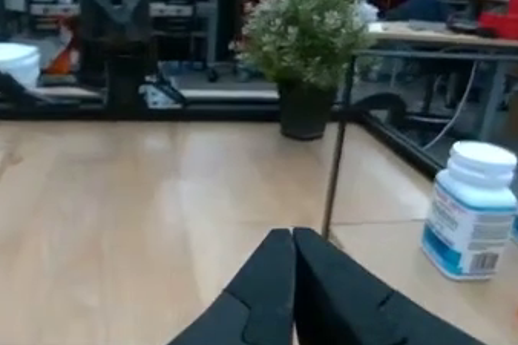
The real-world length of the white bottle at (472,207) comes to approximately 0.09 meters.
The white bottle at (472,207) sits 0.31 meters from the camera.
